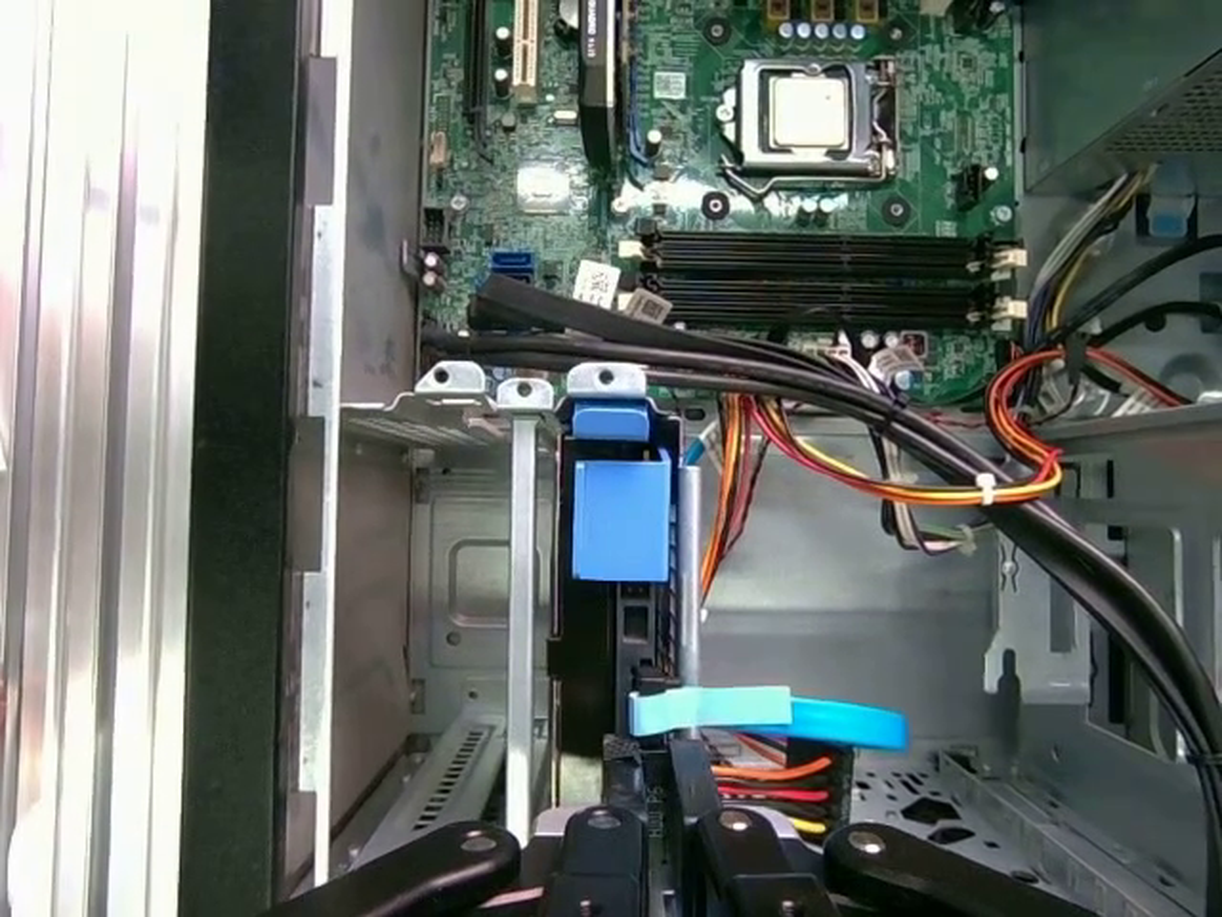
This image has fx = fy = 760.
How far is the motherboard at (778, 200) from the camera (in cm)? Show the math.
Physical size ~ 24.4 cm
Edge pixels: (424, 200), (1014, 200)
Size in pixels = 1014 - 424 = 590 px
Distance = focal length * physical size / size in pixels = 760 * 24.4 / 590 = 31.4 cm
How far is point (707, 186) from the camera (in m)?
0.309
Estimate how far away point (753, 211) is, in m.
0.309
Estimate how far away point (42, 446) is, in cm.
32.1
